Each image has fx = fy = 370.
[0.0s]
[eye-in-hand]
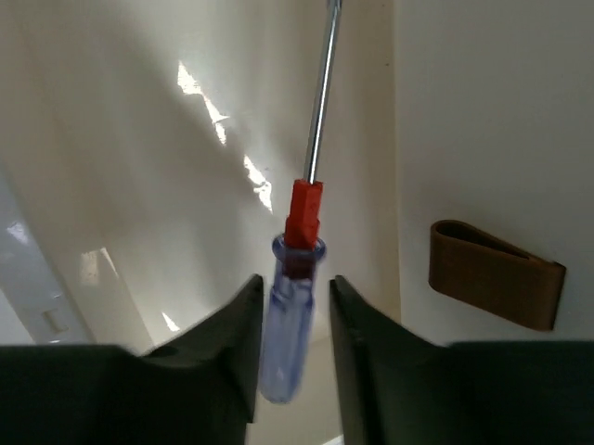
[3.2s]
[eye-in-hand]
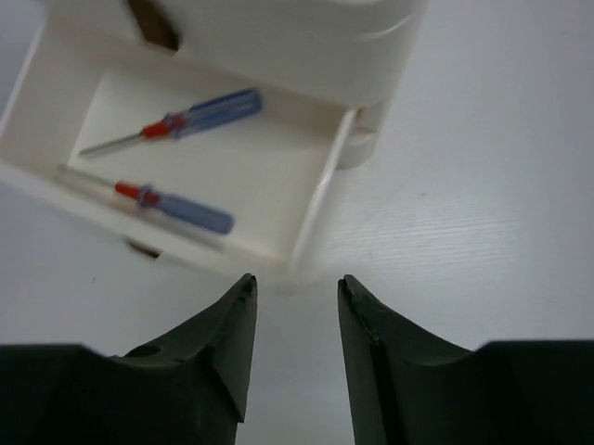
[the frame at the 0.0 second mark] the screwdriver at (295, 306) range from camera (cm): 12.2
